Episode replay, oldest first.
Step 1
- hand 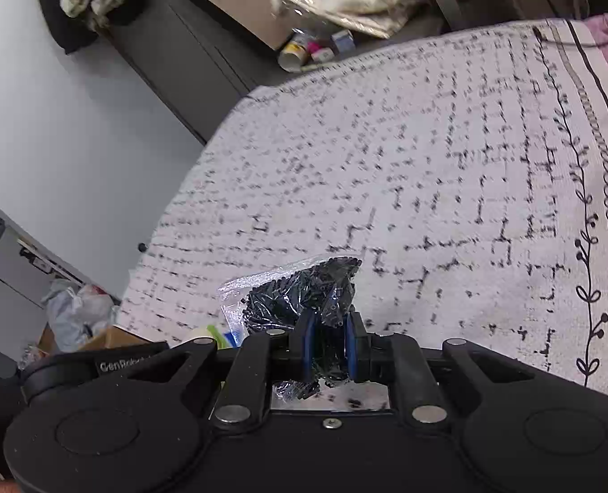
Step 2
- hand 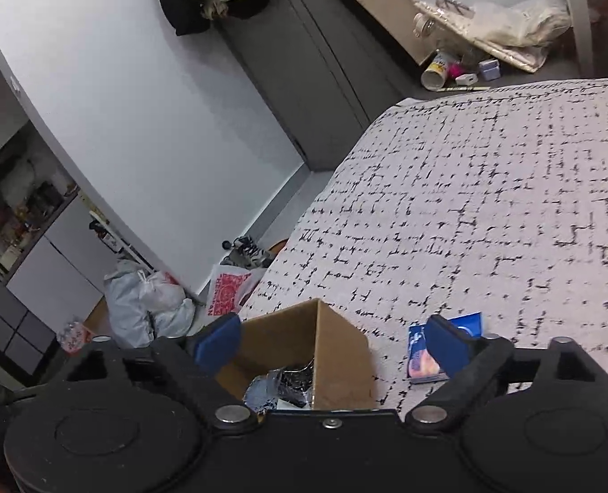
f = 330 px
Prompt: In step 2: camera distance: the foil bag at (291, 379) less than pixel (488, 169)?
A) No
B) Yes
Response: B)

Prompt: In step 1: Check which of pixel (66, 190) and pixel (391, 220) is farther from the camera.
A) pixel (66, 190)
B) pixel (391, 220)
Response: A)

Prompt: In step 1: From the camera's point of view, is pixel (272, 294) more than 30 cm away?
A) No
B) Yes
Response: A)

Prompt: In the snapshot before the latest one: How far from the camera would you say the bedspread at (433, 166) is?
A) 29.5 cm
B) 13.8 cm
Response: A)

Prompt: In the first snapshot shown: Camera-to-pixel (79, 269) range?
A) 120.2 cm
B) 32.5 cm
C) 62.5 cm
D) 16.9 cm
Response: A)

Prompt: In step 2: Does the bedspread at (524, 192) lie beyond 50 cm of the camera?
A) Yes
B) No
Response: B)

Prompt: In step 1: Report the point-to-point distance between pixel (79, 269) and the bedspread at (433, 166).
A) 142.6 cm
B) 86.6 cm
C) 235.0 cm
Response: A)

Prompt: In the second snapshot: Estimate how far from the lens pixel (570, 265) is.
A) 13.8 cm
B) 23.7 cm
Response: B)

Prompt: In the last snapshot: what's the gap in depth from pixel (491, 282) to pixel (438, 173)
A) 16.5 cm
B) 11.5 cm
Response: A)

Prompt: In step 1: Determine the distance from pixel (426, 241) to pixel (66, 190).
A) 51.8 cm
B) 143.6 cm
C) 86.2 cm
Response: B)

